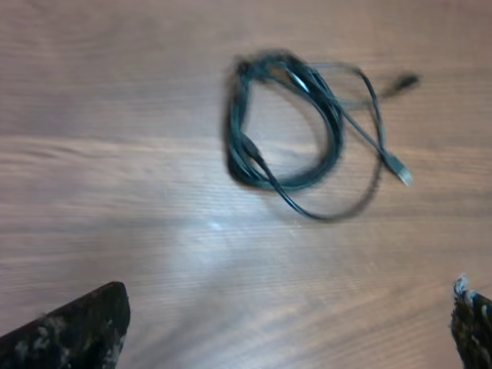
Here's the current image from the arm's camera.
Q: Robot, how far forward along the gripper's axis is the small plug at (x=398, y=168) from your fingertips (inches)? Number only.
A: 11.2
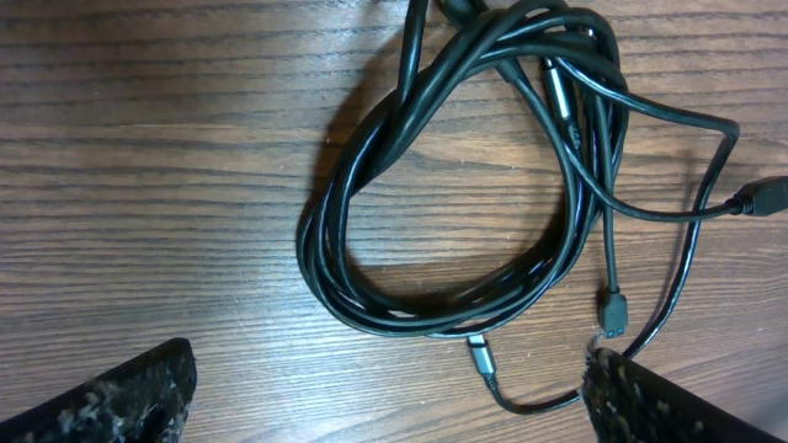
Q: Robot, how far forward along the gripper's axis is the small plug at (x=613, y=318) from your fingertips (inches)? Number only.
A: 4.3
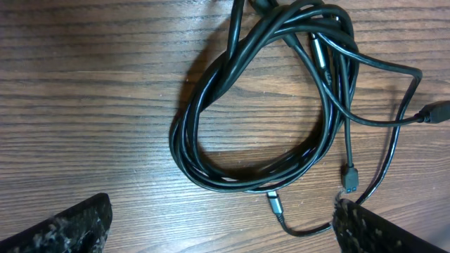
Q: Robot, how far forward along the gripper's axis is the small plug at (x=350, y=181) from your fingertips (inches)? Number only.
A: 4.3
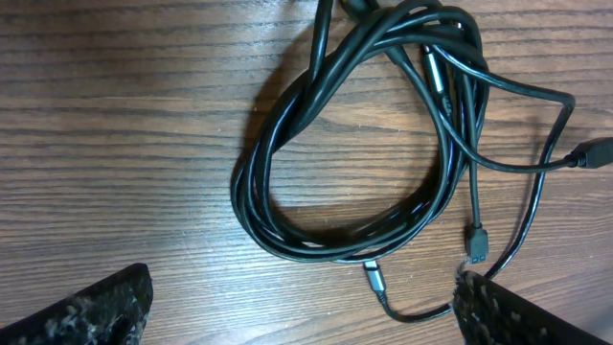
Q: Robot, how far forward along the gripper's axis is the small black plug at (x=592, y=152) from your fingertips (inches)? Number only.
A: 4.0
